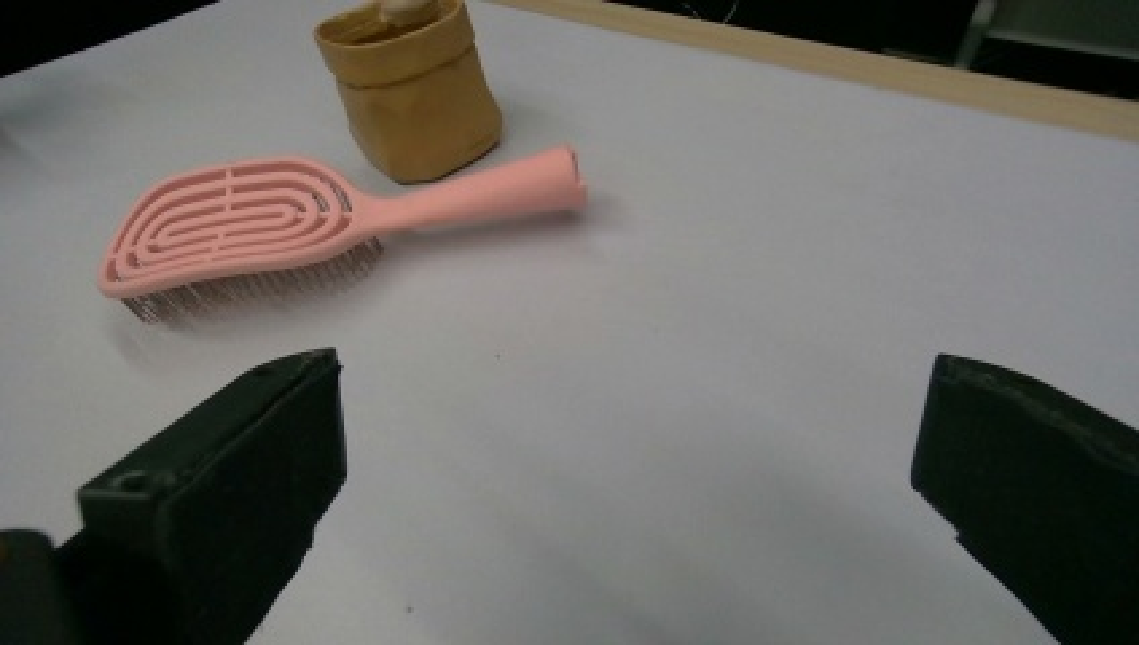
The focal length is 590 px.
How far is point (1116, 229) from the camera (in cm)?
25.4
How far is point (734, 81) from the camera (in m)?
0.374
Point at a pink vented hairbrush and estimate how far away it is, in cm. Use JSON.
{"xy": [248, 229], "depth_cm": 25.7}
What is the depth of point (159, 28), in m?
0.549
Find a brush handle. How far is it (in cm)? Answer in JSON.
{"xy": [533, 186], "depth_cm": 26.6}
